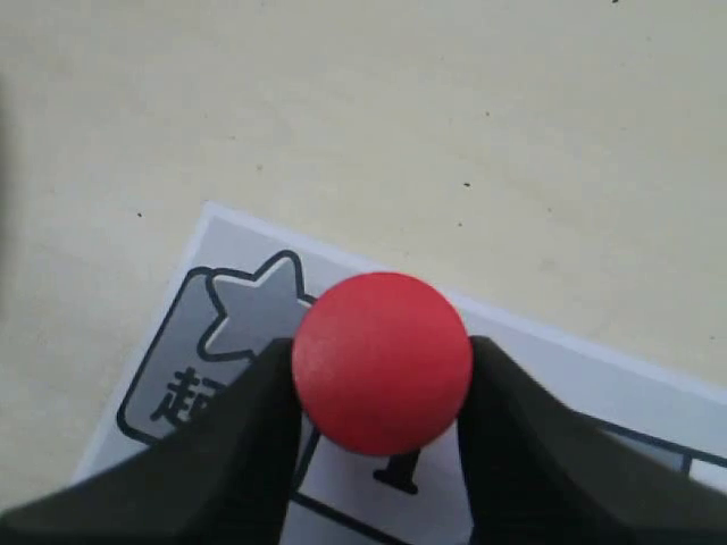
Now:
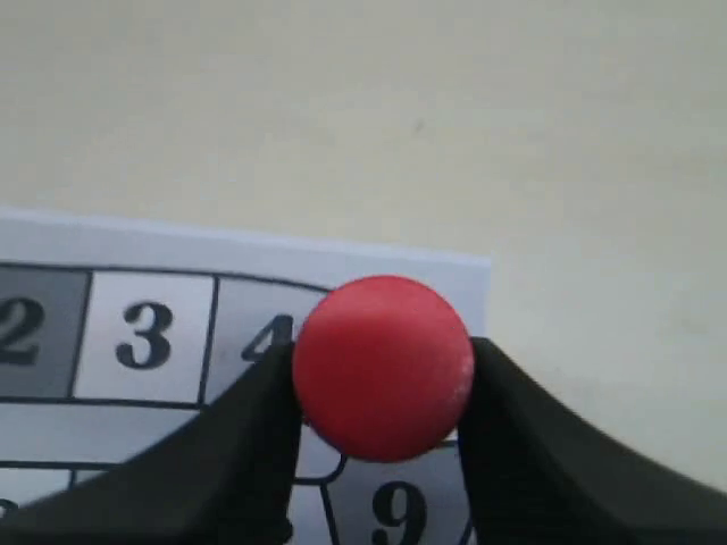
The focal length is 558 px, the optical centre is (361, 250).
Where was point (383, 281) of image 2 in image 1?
moved
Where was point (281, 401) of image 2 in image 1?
on the gripper
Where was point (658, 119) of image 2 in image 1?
out of view
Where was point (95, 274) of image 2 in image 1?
[698, 459]
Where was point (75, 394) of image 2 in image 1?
out of view
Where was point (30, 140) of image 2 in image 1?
[623, 247]
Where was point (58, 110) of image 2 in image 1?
[663, 216]
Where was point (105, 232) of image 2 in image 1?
[715, 402]
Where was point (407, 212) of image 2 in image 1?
out of view
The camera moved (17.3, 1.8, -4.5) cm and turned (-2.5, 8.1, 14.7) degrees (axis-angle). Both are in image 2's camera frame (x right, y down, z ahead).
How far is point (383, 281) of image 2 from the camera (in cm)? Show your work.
Match in image 1: it moved, so can't triangulate
Estimated depth ~ 10.9 cm
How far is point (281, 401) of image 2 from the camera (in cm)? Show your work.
Match in image 1: it moves with the camera, so can't triangulate
Estimated depth ~ 9.6 cm
